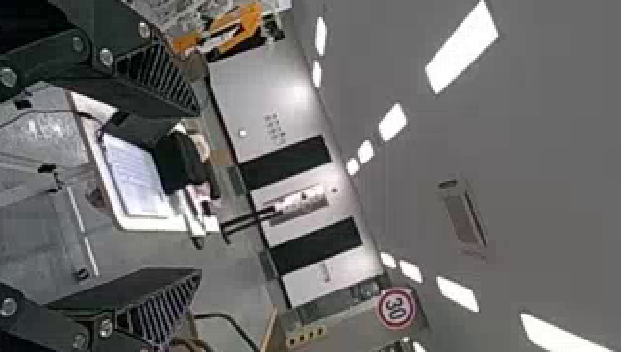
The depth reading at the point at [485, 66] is 9.9 feet.
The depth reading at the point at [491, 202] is 11.9 feet.
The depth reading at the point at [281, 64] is 34.1 feet.
